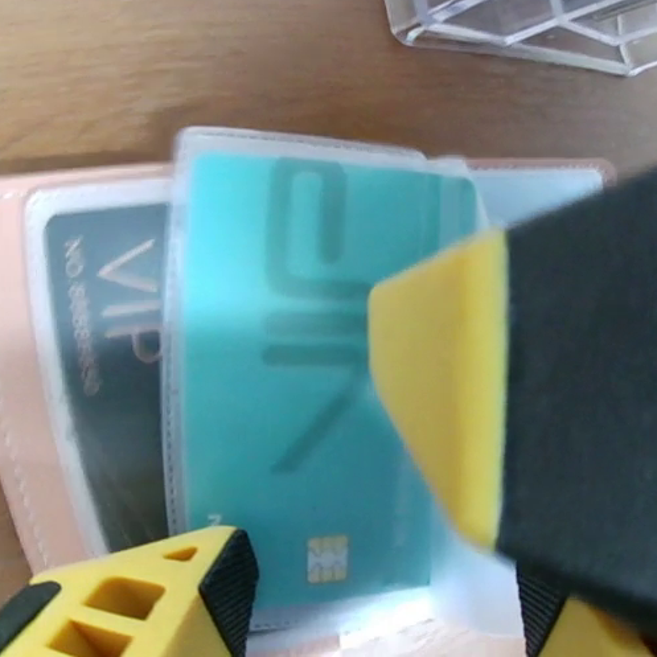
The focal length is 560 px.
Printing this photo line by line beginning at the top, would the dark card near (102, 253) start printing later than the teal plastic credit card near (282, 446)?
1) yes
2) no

2

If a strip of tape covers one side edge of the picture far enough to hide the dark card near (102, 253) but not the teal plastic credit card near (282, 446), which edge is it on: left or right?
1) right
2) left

2

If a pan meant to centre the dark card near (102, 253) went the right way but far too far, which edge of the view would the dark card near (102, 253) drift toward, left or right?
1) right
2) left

1

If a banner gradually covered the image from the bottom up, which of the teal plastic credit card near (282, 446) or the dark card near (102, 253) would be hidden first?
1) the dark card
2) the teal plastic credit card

2

